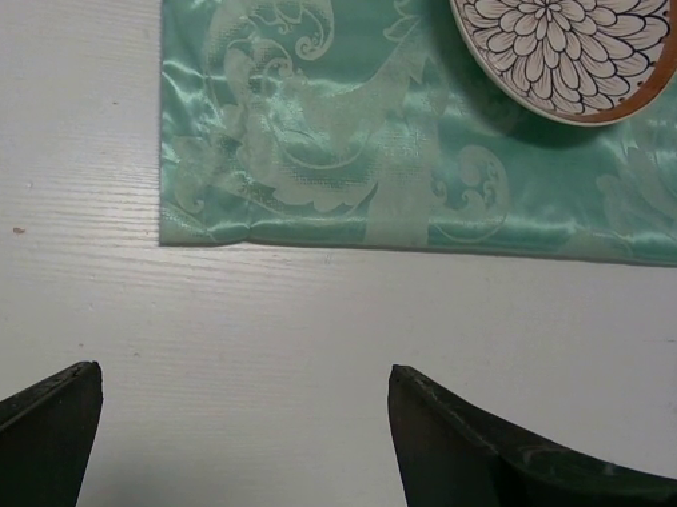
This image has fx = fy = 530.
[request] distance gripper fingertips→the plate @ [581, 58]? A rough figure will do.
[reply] ~423 mm.
